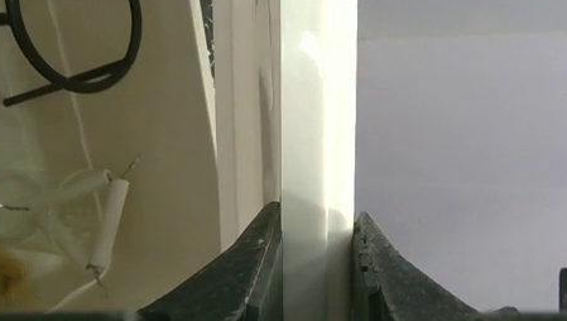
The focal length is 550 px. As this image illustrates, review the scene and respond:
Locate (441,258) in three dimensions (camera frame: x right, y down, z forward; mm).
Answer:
(234, 144, 790)

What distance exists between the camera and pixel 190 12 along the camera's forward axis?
319 millimetres

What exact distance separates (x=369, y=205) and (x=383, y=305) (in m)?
0.783

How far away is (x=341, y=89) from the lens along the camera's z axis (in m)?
0.114

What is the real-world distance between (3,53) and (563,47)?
2.419ft

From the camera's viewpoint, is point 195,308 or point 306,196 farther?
point 306,196

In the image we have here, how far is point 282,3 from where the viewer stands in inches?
4.32

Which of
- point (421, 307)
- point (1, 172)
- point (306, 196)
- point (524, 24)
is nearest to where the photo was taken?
point (421, 307)

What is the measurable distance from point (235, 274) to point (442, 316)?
38 mm

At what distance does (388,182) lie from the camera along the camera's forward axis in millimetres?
852

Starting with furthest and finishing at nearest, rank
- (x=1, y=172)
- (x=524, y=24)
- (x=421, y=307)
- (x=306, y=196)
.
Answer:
(x=524, y=24) → (x=1, y=172) → (x=306, y=196) → (x=421, y=307)

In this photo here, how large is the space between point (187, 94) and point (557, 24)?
643mm

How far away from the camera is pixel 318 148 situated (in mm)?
115

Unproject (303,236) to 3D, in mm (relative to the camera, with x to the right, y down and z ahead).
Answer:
(5, 16, 118)

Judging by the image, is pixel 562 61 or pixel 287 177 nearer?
pixel 287 177

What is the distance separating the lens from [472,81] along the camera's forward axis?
833mm

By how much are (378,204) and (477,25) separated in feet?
1.025

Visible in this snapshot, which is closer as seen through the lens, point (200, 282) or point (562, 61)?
point (200, 282)

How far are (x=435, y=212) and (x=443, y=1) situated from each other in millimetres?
308

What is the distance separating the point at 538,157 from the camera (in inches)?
30.13

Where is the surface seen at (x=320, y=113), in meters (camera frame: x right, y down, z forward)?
(0.008, -0.010, 0.113)

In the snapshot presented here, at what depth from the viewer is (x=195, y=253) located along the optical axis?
360 mm

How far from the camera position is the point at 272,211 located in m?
0.135
